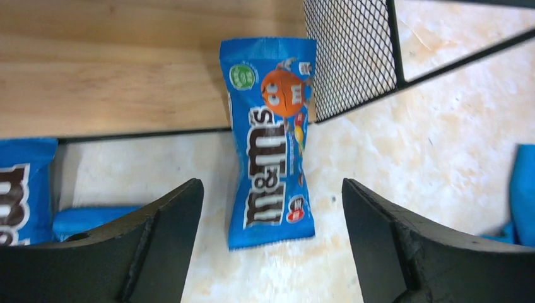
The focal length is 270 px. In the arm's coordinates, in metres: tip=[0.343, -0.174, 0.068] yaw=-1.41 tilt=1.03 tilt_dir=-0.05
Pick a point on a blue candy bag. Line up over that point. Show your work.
Blue candy bag: at (271, 139)
Where the gripper would land: (259, 187)
Gap right in the picture ≈ 0.005 m
Gap up in the picture ≈ 0.030 m
Picture right, in the arm's axes = (cos(yaw), sin(yaw)) = (cos(-1.41), sin(-1.41)) = (0.160, -0.987)
Picture up, in the arm's axes = (-sin(yaw), cos(yaw)) = (0.987, 0.160)
Move = gap right * picture right + gap up * picture up = 0.005 * (0.160, -0.987) + 0.030 * (0.987, 0.160) = (0.030, 0.000) m
New position = tip + move = (0.343, -0.174) + (0.030, 0.000) = (0.373, -0.174) m
Distance to move = sqrt(0.030^2 + 0.000^2) = 0.030 m
Lined up to begin with (within 0.02 m)? 0.030 >= 0.02, so no
